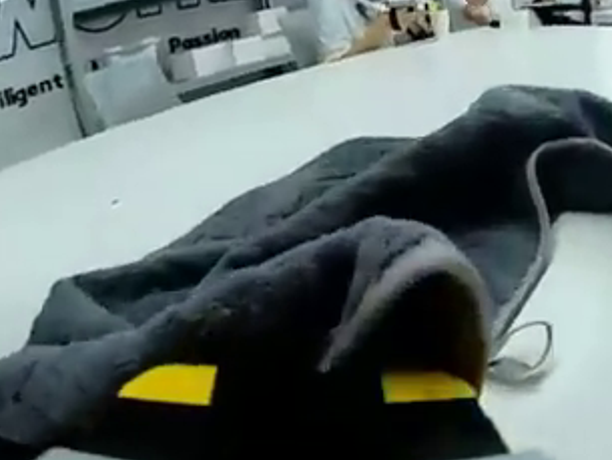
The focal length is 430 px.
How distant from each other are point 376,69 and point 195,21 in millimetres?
1966

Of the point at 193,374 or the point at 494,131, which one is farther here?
the point at 494,131

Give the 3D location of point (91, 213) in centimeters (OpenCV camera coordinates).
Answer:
(-25.5, -1.2, 46.1)

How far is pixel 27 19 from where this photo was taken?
1843 millimetres

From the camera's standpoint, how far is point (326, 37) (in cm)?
156.7

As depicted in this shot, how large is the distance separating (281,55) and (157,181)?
2.12m

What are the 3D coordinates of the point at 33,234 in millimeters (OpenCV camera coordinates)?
(-331, 16, 441)

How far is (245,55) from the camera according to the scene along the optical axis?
7.474 ft

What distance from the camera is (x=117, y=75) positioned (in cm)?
142.7

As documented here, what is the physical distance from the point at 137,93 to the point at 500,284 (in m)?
1.59

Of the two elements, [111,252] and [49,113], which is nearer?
[111,252]

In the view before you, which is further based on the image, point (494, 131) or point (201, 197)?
point (201, 197)

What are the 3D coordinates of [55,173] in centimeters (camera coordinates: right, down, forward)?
(-47.1, -9.0, 69.3)

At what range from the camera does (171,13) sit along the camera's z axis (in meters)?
2.34

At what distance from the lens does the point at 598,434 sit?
126 millimetres

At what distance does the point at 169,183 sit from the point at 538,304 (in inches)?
16.83

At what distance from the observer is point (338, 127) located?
0.58 metres

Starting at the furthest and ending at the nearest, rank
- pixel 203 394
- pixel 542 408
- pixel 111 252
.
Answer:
pixel 111 252
pixel 542 408
pixel 203 394

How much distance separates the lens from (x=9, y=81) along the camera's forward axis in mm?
1894

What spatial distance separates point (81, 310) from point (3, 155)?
8.140 ft

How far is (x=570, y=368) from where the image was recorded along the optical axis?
16.1cm

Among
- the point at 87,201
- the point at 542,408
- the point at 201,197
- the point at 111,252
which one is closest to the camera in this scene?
the point at 542,408

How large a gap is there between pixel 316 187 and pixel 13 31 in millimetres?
2501
